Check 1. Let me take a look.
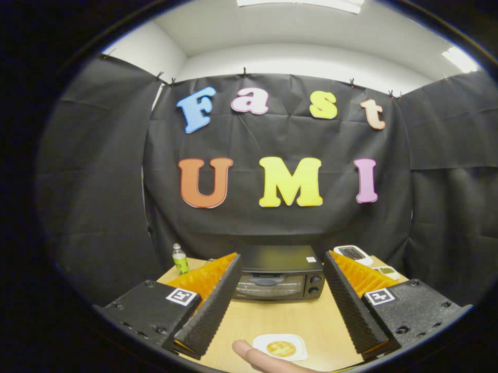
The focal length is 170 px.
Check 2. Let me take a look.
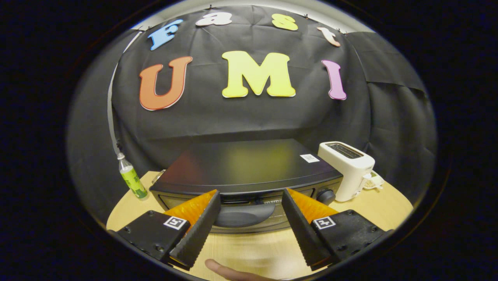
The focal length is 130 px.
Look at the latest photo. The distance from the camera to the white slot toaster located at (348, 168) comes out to twenty-six centimetres.
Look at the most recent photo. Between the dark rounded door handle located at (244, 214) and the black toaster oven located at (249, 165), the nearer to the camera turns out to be the dark rounded door handle.
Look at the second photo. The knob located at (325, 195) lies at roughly seventeen centimetres from the camera.
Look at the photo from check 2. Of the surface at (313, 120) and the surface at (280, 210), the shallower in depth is the surface at (280, 210).
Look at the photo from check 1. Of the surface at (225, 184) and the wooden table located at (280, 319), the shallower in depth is the wooden table located at (280, 319).
